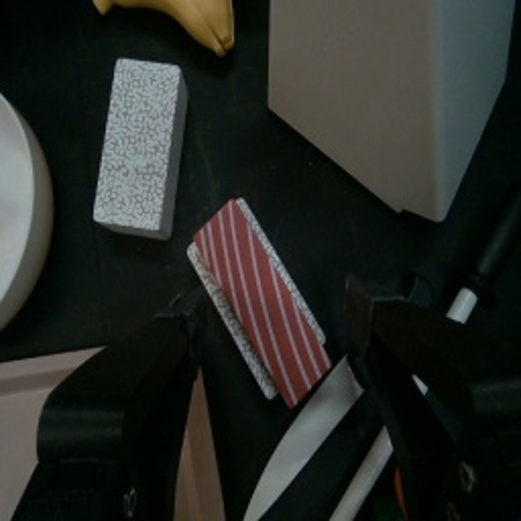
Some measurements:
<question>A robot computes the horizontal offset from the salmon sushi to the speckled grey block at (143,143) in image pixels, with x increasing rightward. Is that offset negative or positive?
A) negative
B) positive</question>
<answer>A)</answer>
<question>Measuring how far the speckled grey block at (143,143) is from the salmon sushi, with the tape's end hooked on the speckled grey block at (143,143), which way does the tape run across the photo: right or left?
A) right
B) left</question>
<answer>A)</answer>
